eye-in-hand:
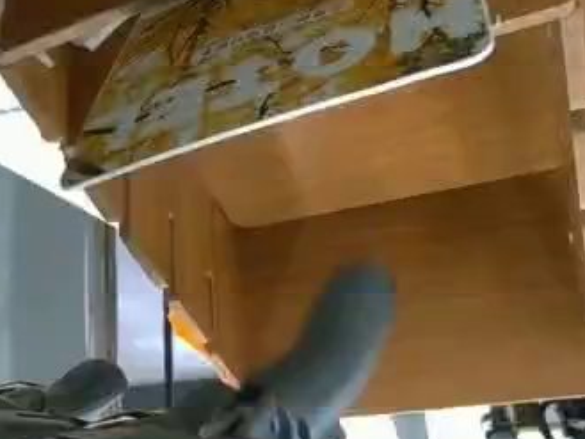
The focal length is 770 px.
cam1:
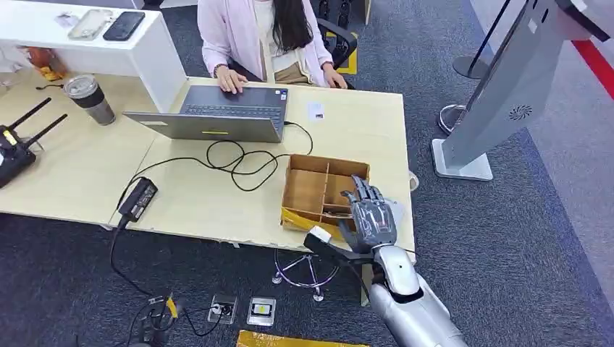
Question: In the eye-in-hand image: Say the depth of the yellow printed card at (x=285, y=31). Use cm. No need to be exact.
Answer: 10

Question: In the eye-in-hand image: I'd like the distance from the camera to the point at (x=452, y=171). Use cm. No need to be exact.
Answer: 22

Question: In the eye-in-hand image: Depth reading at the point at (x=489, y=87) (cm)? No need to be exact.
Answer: 20

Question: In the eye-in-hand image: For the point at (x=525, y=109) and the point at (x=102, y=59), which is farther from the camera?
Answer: point at (x=525, y=109)

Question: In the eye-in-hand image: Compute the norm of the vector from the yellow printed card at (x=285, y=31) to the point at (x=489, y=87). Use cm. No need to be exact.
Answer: 11

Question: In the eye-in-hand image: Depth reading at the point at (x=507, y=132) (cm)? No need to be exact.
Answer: 21

